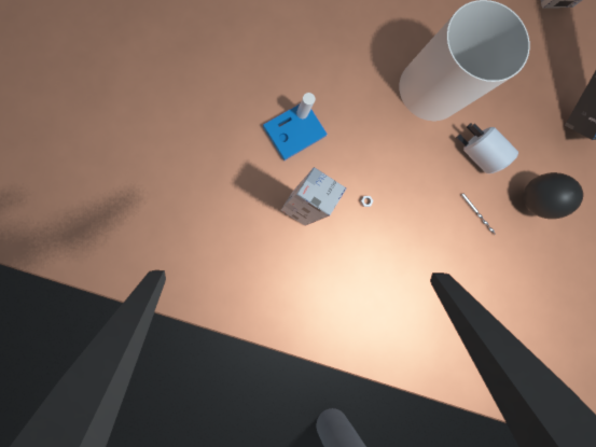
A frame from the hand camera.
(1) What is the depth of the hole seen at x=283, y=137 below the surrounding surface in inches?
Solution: 0.2
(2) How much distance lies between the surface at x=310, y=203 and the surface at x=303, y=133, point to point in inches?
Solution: 5.9
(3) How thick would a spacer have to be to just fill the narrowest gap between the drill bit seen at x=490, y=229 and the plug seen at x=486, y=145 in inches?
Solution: 1.5
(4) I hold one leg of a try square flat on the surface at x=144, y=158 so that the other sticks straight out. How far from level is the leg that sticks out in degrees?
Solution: 90
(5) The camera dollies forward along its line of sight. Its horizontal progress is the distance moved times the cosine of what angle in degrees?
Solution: 79
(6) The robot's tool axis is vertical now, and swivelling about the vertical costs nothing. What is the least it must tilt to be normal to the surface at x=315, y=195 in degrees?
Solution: 0
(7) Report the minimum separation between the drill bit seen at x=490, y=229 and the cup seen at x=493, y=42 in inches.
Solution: 3.9
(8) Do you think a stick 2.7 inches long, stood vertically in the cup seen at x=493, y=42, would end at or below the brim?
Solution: yes
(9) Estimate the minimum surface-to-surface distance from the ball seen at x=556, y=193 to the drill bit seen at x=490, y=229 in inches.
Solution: 1.8
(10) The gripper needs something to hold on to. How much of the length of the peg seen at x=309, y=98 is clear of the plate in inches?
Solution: 1.6
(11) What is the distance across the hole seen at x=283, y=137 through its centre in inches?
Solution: 0.5
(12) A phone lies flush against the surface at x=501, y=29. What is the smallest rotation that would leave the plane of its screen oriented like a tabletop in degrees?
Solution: 90
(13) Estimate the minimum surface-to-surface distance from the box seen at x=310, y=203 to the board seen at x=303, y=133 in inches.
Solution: 1.5
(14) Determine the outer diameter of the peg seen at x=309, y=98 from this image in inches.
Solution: 0.5
